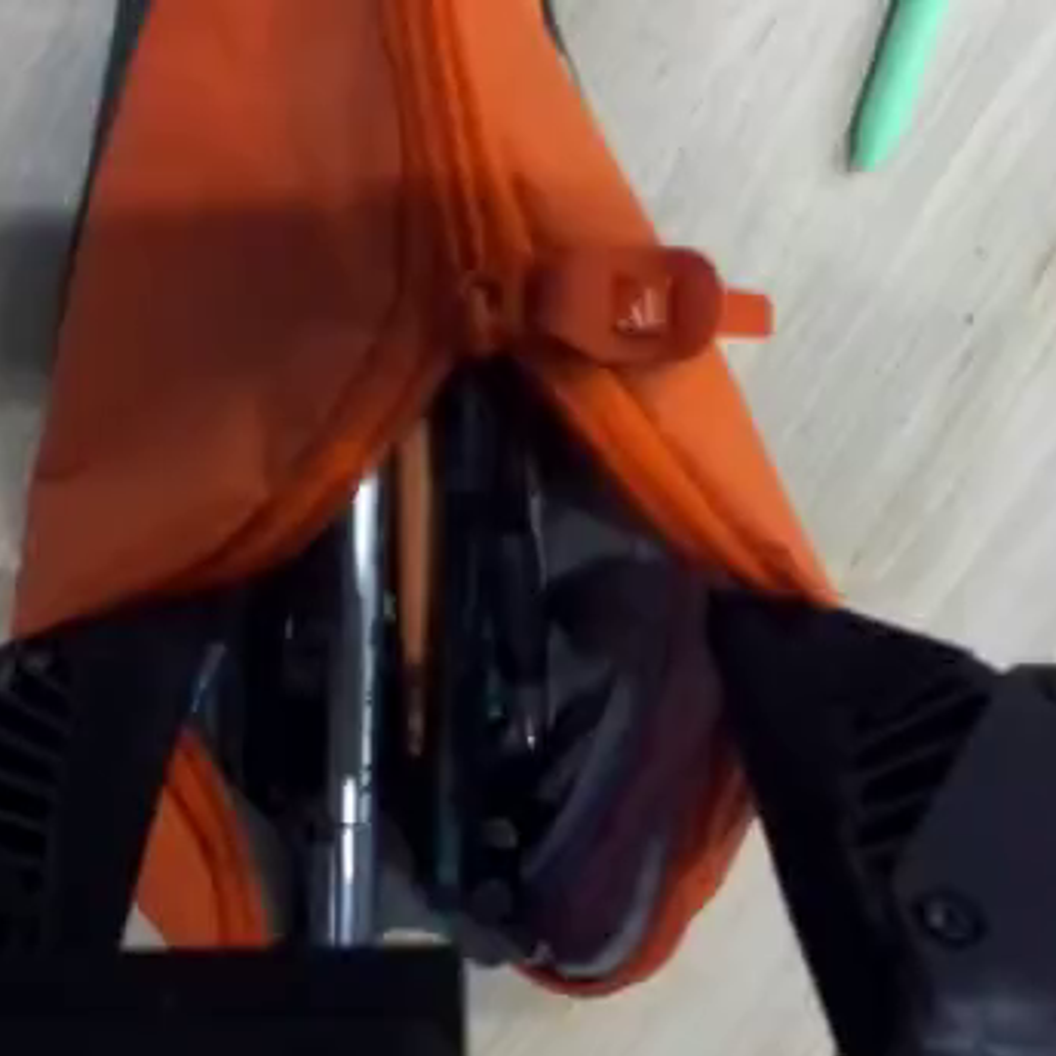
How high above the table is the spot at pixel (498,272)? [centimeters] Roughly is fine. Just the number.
11
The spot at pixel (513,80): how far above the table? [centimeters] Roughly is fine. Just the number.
10
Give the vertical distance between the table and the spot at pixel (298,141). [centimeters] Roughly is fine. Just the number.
8
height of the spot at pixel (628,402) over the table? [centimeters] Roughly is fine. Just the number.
12
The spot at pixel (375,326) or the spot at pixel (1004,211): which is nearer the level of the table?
spot at pixel (1004,211)
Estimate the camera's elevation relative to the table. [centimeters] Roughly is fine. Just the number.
24
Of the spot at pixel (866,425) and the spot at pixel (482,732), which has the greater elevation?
spot at pixel (482,732)
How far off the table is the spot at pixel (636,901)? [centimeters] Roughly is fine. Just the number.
11
